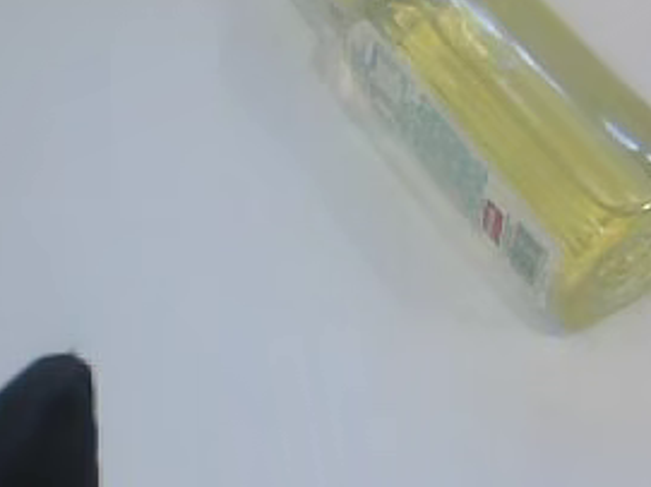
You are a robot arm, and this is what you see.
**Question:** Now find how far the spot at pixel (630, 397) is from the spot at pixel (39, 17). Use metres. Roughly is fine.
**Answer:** about 0.28 metres

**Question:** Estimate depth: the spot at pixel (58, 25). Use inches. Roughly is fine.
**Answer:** about 19 inches

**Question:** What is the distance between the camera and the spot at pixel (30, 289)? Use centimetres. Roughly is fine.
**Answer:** about 42 centimetres

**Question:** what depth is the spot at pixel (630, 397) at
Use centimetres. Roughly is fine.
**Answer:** about 39 centimetres

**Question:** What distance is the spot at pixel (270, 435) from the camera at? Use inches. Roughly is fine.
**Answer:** about 15 inches

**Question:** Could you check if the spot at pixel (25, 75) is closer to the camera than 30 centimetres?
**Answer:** no

